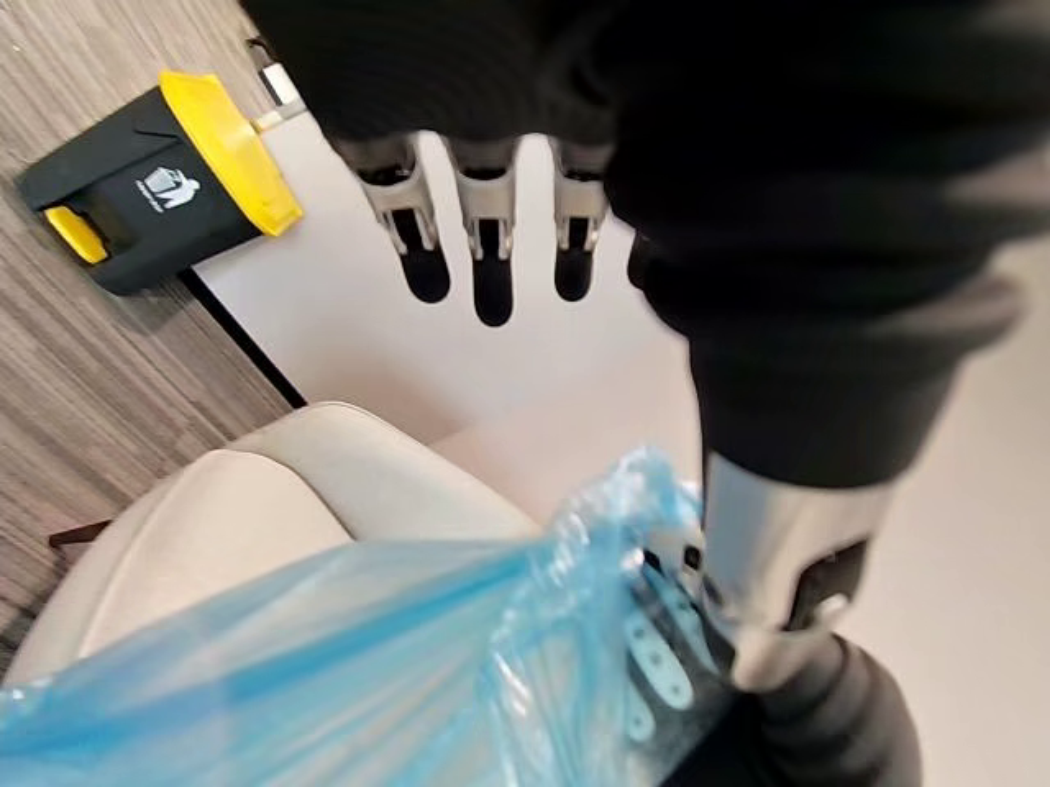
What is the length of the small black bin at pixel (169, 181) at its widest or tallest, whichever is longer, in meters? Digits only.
0.425
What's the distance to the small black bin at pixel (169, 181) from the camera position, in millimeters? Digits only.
926
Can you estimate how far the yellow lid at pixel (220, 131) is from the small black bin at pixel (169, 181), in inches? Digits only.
5.6
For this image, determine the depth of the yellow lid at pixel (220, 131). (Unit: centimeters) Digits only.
97.3
